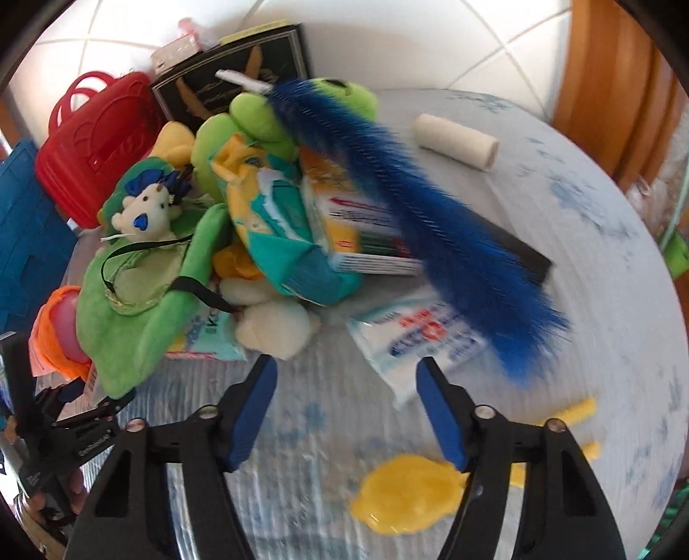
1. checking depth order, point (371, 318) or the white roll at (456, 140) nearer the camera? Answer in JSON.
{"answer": "point (371, 318)"}
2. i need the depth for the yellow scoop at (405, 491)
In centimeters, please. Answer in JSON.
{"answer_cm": 10.5}
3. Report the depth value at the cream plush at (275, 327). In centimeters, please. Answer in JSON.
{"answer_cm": 16.4}
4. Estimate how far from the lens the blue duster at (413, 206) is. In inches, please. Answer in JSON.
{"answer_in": 6.7}
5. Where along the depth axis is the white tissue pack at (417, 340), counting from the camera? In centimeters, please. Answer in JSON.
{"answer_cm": 16.4}
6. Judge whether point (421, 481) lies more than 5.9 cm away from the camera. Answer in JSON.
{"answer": true}
